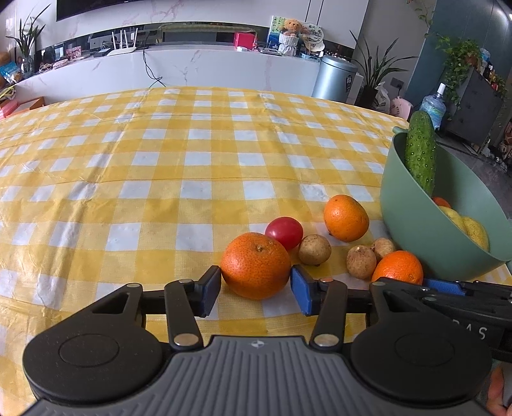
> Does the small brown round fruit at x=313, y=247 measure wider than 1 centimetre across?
yes
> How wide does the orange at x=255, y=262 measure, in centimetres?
4.4
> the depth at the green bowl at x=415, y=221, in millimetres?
172
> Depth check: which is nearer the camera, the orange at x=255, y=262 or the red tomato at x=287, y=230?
orange
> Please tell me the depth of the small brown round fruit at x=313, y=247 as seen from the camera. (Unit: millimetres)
180
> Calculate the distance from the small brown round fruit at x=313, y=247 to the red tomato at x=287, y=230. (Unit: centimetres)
2.5
